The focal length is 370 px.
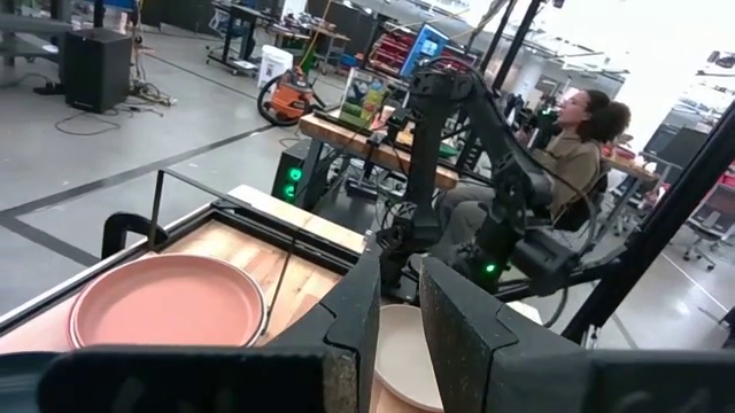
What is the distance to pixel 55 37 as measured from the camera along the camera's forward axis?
2990mm

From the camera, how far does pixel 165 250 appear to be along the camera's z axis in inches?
24.29

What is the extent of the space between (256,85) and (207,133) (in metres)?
2.406

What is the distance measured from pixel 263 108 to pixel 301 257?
13.739 feet

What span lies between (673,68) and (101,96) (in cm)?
564.3

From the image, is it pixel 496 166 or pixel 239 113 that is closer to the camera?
pixel 496 166

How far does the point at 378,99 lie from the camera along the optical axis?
72.66 inches

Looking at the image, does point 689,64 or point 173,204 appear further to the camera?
point 689,64

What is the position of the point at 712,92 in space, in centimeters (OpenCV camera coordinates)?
(366.8, -125.6, 394.1)

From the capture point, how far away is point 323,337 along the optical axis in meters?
0.061

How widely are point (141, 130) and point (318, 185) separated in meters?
1.868

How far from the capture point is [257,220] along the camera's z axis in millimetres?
775

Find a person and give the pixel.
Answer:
[586,126]

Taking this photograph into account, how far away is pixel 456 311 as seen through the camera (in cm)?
7.2

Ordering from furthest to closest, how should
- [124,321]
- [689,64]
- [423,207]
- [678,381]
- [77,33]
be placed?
[689,64] → [77,33] → [423,207] → [124,321] → [678,381]

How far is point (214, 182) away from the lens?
2756 millimetres

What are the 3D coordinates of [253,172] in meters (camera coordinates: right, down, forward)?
(-0.977, -0.310, 3.115)

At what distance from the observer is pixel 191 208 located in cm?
235.8
